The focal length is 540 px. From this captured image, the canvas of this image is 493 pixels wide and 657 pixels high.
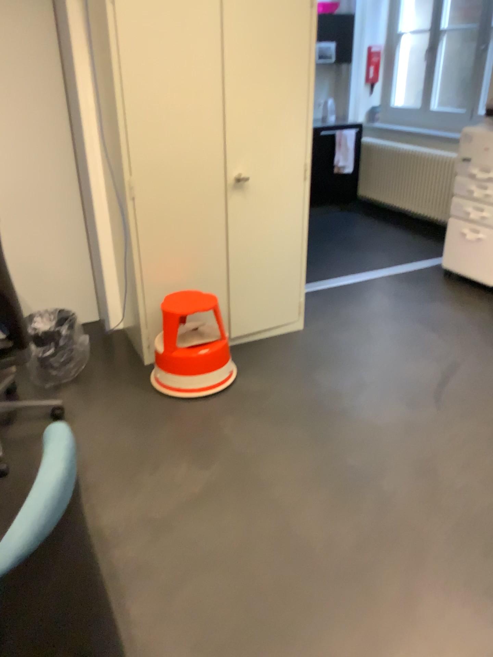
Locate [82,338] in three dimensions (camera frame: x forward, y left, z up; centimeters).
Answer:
(309, 94, -10)

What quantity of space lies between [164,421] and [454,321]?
196 cm

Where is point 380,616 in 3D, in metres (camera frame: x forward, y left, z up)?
(1.58, -0.39, -0.86)

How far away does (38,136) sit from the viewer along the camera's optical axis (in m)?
2.90

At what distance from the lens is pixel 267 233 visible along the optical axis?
2949 mm

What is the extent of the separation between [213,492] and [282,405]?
652 millimetres

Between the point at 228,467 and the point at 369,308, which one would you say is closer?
the point at 228,467

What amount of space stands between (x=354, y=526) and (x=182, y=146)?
1.82 meters

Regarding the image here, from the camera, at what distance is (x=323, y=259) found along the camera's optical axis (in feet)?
14.4

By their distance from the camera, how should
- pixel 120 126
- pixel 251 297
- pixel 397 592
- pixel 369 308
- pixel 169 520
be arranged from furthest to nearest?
pixel 369 308 > pixel 251 297 > pixel 120 126 > pixel 169 520 > pixel 397 592

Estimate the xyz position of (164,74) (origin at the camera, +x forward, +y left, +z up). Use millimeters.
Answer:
(2398, 361, 1100)

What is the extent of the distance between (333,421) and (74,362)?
1.36m

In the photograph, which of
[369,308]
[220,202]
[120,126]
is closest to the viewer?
[120,126]

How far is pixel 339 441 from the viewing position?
2.31 m

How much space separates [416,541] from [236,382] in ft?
3.97

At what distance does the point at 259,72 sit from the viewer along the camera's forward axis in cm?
256

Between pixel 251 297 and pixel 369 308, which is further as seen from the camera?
pixel 369 308

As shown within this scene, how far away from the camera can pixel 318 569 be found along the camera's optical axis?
5.64 feet

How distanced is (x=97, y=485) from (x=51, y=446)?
1325 mm

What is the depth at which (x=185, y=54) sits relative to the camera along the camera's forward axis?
240 cm

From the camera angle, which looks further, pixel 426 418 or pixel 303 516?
pixel 426 418

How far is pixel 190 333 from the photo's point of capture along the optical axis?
2688 mm

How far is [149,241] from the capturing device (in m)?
2.69
